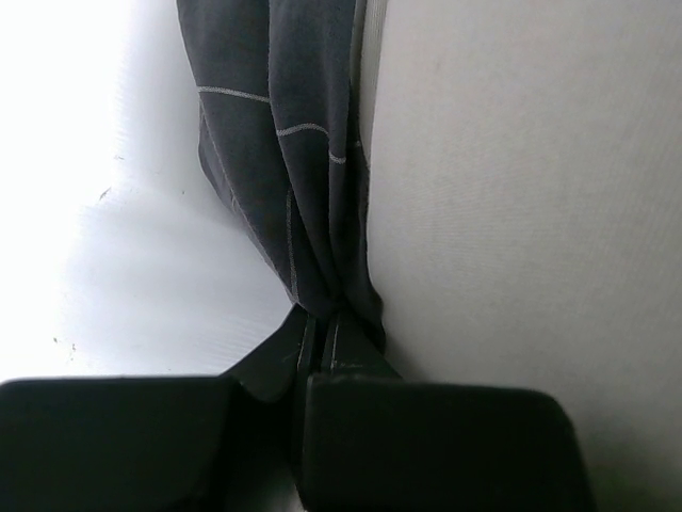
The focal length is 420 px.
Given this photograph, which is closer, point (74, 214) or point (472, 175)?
point (472, 175)

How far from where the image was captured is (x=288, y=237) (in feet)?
0.399

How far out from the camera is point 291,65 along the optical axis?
108 mm

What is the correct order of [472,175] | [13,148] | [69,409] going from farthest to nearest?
[13,148]
[472,175]
[69,409]

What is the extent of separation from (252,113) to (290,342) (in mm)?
66

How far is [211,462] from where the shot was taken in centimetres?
3.7

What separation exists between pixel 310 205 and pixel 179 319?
8.61 inches

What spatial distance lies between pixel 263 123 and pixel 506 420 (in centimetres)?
10.7

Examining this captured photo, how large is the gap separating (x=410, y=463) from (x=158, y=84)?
0.315 meters

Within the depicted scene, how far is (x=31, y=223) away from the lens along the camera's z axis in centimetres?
25.1

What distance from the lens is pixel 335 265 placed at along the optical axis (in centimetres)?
12.4

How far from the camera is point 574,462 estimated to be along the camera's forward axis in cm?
3.1

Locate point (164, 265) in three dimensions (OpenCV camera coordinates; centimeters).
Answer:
(-12.4, 0.4, 29.2)

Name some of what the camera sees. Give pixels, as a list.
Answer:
- dark grey checked pillowcase (282, 149)

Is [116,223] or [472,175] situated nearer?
[472,175]

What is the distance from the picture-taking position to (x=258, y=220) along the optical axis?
4.77 inches

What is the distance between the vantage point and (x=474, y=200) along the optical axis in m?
0.080

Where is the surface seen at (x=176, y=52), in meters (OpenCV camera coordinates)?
(-0.115, -0.144, 0.288)
